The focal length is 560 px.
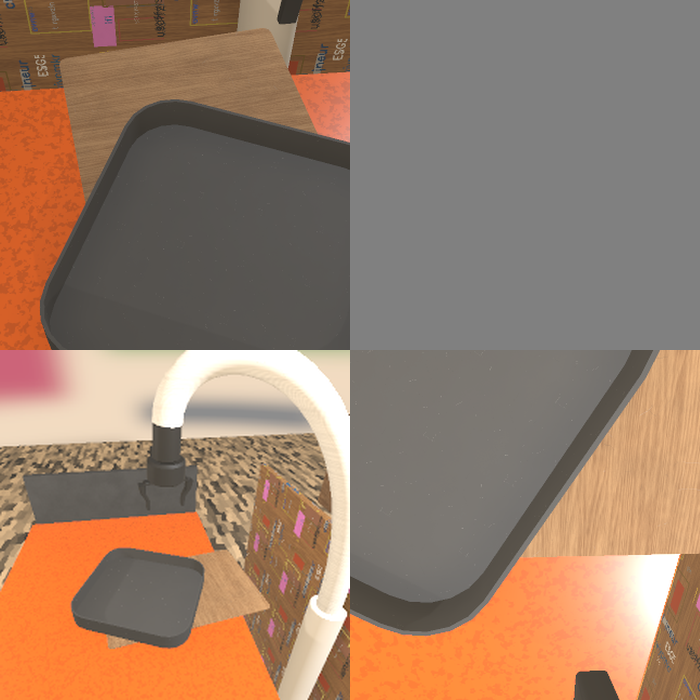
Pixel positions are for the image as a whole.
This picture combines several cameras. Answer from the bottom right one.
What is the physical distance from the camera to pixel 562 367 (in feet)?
1.206

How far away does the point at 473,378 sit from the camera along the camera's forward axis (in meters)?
0.365

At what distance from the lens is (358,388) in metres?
0.361

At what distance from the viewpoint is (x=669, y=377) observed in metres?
0.380

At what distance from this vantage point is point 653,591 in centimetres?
44.9

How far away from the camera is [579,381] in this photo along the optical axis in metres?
0.372

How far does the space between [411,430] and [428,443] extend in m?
0.014

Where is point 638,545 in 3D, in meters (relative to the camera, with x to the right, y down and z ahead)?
(0.085, 0.016, 0.429)

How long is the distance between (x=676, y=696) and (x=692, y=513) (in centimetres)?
68.4

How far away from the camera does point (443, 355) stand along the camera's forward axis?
14.09 inches

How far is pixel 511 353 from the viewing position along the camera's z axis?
36.1cm

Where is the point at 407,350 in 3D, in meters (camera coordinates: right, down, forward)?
(-0.075, -0.111, 0.354)

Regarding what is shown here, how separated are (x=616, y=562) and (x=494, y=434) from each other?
139 millimetres

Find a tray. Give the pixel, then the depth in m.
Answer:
(407, 450), 0.381 m
